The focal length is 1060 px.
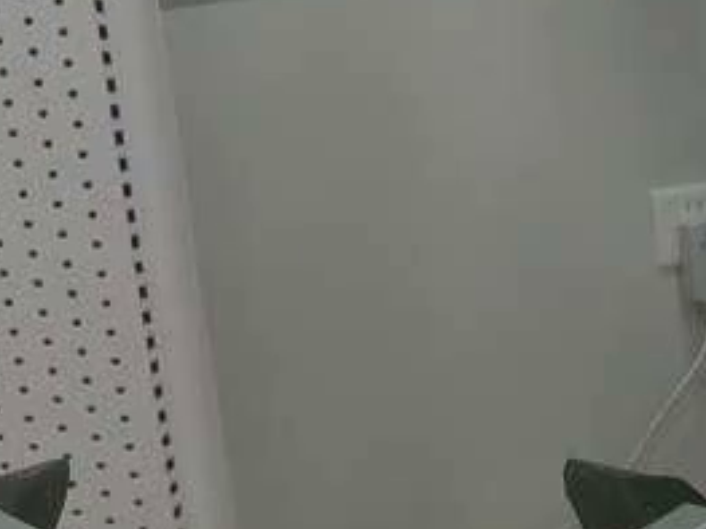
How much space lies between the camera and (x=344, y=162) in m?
1.101

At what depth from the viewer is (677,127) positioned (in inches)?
45.00

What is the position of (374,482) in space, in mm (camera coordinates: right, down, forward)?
(21, 236, 1158)

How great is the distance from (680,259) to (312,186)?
0.399 metres

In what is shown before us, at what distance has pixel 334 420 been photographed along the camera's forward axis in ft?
3.746

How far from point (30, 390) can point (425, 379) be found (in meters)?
0.640

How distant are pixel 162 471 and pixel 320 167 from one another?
1.860 ft

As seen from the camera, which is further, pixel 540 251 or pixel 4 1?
pixel 540 251

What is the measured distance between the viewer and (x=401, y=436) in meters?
1.154

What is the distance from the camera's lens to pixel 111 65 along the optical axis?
1.803 ft

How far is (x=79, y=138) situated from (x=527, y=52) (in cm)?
66.7

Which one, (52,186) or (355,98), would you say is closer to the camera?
(52,186)

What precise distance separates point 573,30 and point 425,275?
296 millimetres

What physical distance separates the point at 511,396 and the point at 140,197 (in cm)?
68.7

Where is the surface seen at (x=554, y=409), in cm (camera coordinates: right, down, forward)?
(21.5, 15.7, 117.1)

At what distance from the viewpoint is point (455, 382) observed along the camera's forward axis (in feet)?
3.782

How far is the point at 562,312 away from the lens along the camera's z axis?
115.6 centimetres

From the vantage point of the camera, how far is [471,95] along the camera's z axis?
3.636 ft

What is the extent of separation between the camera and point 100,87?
546mm

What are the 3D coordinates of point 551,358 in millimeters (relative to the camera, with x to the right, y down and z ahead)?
(211, 101, 1162)
